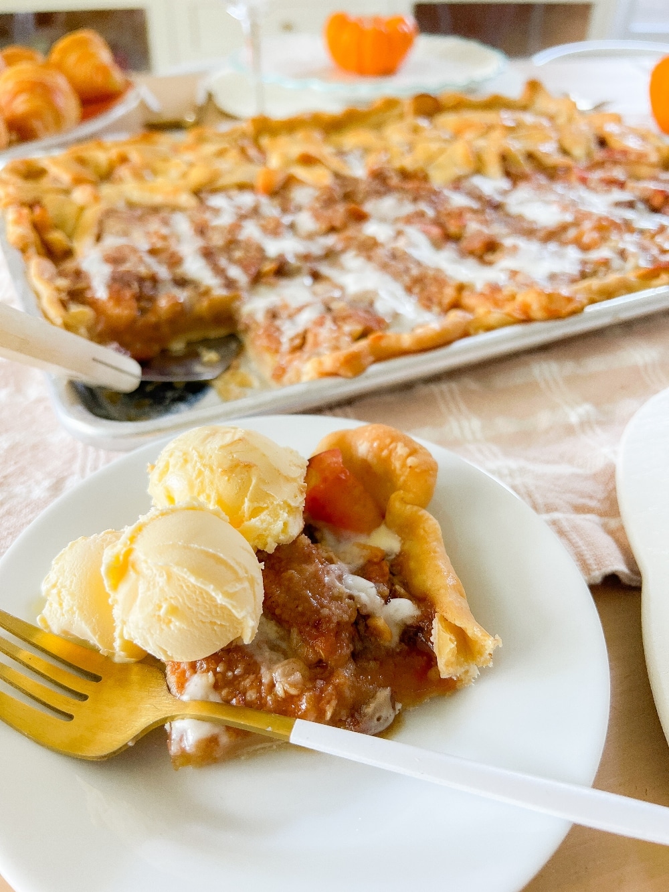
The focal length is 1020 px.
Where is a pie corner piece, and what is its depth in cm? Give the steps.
Position in the image: (349, 615)
Edge pixels: (178, 767), (435, 462)
Span in the image = sqrt((435 - 178)^2 + (767 - 462)^2) = 399 px
Actual span ≈ 13.3 cm
Depth = focal length * actual span / span in the image = 1020 * 13.3 / 399 = 34.0 cm
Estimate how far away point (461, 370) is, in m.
0.526
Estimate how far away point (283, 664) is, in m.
0.327
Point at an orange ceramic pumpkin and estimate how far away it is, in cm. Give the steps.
Position in the image: (369, 42)
Edge pixels: (326, 42), (412, 42)
Span in the image = 412 - 326 = 86 px
Actual span ≈ 7.3 cm
Depth = focal length * actual span / span in the image = 1020 * 7.3 / 86 = 86.6 cm
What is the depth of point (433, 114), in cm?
80.5
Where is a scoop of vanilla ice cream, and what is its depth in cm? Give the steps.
Position in the image: (183, 583)
Edge pixels: (108, 548), (258, 619)
Span in the image = sqrt((258 - 108)^2 + (619 - 548)^2) = 166 px
Actual span ≈ 5.2 cm
Depth = focal length * actual span / span in the image = 1020 * 5.2 / 166 = 32.0 cm
